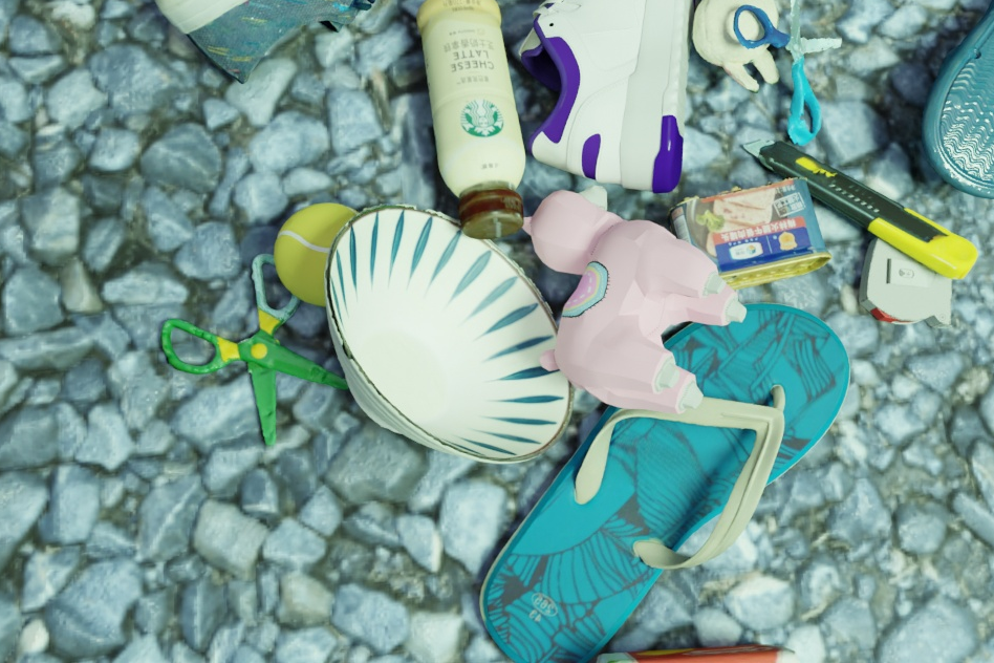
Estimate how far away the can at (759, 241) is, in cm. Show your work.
Opposite edges: (677, 237), (814, 208)
Real span parallel to the image plane ≈ 9.3 cm
Apparent span = √((814 - 677)² + (237 - 208)²) = 140 px
Focal length ≈ 960 px
Depth = focal length · real span / apparent span = 960 · 9.3 / 140 = 63.8 cm
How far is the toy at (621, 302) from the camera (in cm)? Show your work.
Opposite edges: (530, 216), (738, 322)
Real span parallel to the image plane ≈ 14.4 cm
Apparent span = √((738 - 530)² + (322 - 216)²) = 233 px
Depth = focal length · real span / apparent span = 960 · 14.4 / 233 = 59.3 cm
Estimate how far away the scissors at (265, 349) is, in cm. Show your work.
Opposite edges: (177, 319), (267, 445)
Real span parallel to the image plane ≈ 10.0 cm
Apparent span = √((267 - 177)² + (445 - 319)²) = 155 px
Depth = focal length · real span / apparent span = 960 · 10.0 / 155 = 61.9 cm
